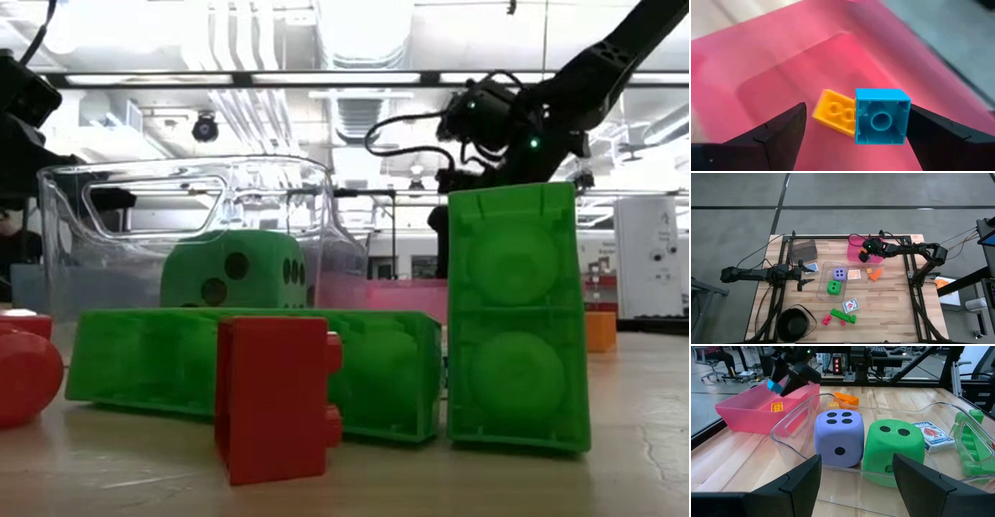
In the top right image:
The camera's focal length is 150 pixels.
* **the yellow brick at [835, 112] depth along approach from the jaw tips (metres):** 0.041
* **the teal brick at [882, 115] horizontal side vs hand:** right
* **offset from gripper axis to the yellow brick at [835, 112] (metres):** 0.018 to the left, then 0.027 down
